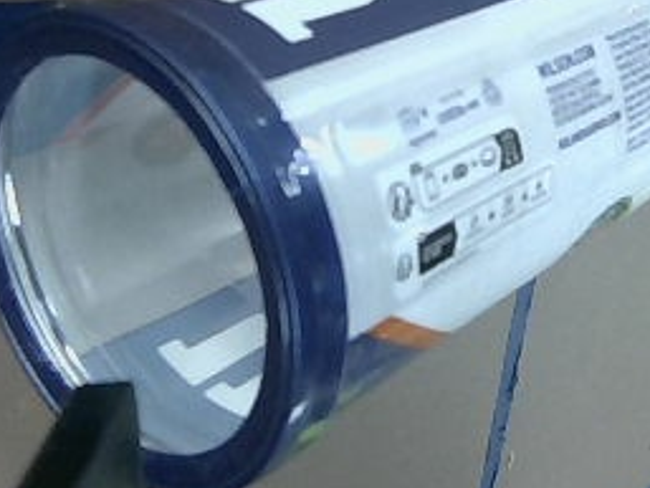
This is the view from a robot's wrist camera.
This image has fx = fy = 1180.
<question>What's the range from the camera to the point at (545, 107)?
(A) 11.2 inches
(B) 22.3 inches
(C) 15.8 inches
(D) 7.9 inches</question>
<answer>D</answer>
<question>Which is further into the scene, the point at (337, 251) or the point at (178, 418)?
(A) the point at (178, 418)
(B) the point at (337, 251)</question>
<answer>A</answer>
<question>what depth is the point at (453, 471) at
(A) 5.0 inches
(B) 8.7 inches
(C) 15.1 inches</question>
<answer>C</answer>
<question>depth of the point at (244, 319)
(A) 4.8 inches
(B) 8.0 inches</question>
<answer>B</answer>
<question>Estimate the distance between the camera and the point at (175, 383).
(A) 4.1 inches
(B) 8.0 inches</question>
<answer>B</answer>
<question>i need the depth for the point at (641, 77)
(A) 5.1 inches
(B) 8.9 inches</question>
<answer>B</answer>
